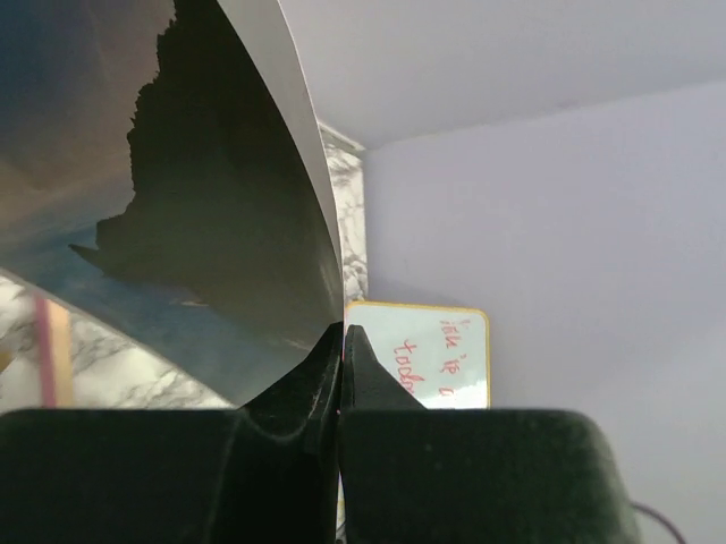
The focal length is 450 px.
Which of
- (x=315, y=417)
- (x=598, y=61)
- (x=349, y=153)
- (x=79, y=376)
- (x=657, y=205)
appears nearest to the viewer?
(x=315, y=417)

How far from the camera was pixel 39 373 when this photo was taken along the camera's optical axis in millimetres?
373

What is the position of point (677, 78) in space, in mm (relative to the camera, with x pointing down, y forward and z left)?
(-330, 730, -516)

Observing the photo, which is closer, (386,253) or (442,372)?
(442,372)

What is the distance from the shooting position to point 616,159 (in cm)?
79.1

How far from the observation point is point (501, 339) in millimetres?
874

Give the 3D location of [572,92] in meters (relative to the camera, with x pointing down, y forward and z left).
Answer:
(-0.319, 0.758, -0.354)

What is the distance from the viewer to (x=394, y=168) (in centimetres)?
97.7

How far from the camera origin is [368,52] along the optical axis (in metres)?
0.606

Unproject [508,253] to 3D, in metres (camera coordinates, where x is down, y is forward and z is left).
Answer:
(-0.047, 0.872, -0.278)

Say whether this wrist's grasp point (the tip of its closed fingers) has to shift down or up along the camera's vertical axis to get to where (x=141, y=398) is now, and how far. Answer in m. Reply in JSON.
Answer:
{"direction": "down", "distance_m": 0.107}

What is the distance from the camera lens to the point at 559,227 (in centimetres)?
83.2

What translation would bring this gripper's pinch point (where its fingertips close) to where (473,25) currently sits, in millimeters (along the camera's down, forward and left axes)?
(-334, 402, -140)

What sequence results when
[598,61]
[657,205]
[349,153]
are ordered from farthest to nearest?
[349,153], [657,205], [598,61]

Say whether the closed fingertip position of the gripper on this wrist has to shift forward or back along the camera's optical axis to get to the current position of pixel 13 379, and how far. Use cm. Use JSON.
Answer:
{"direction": "forward", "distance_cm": 20.7}

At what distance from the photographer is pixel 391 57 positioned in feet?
2.031

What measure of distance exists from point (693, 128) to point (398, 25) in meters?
0.550

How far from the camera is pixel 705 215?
0.735 meters

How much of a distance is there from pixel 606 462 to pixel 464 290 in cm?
89.5

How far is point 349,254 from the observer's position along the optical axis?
89.7cm

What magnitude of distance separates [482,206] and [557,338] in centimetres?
29.2

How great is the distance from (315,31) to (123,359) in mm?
442

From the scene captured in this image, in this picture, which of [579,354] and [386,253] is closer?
[579,354]

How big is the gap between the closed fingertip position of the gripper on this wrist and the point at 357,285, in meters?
0.770

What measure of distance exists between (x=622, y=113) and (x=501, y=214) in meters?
0.269

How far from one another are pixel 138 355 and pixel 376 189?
0.657 m

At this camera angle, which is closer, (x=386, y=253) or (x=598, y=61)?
(x=598, y=61)
